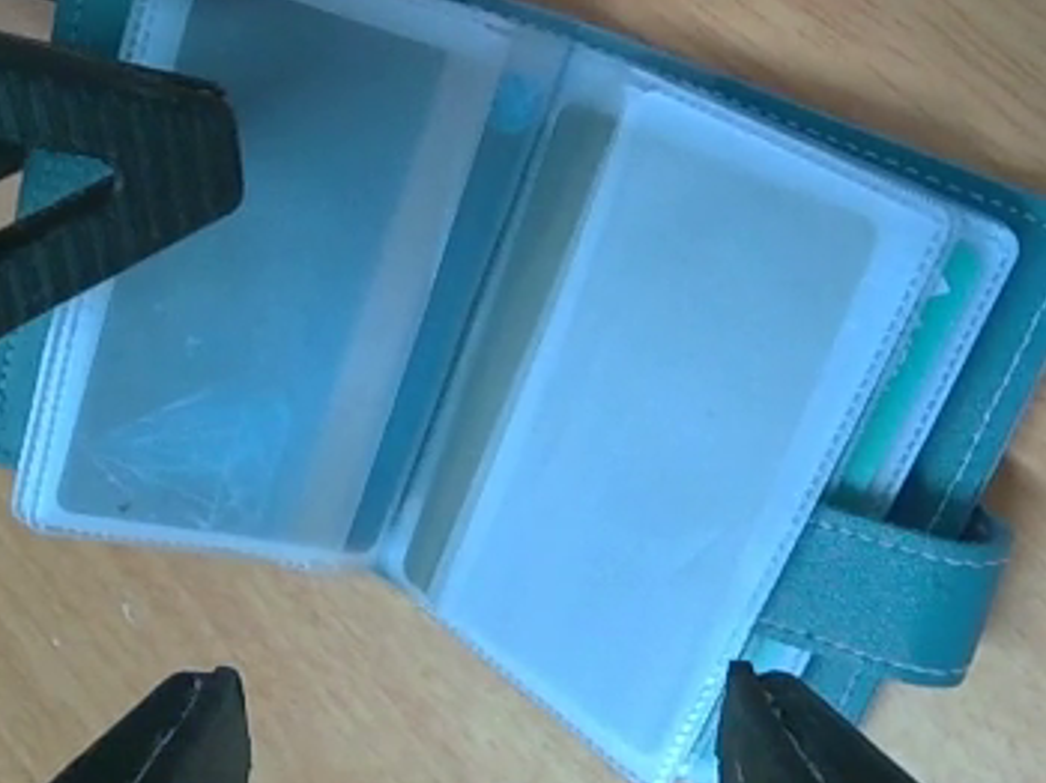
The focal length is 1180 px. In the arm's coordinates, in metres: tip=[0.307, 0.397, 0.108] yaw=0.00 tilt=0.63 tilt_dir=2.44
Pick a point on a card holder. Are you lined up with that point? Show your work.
Card holder: pixel (853, 596)
Going straight down, the gripper lands at: (755, 531)
Error right in the image ≈ 0.013 m
Error up in the image ≈ -0.008 m
Image right, in the arm's axes = (cos(yaw), sin(yaw)) = (cos(0.00), sin(0.00)) = (1.000, 0.000)
Image up, in the arm's axes = (-sin(yaw), cos(yaw)) = (0.000, 1.000)
Move = error right · image right + error up · image up = 0.013 · (1.000, 0.000) + (-0.008) · (0.000, 1.000) = (0.013, -0.008) m
Goal = tip + move = (0.307, 0.397) + (0.013, -0.008) = (0.320, 0.389) m
Length of the move = √(0.013² + (-0.008)²) = 0.015 m
Lined up (within 0.02 m)? 0.015 < 0.02, so yes
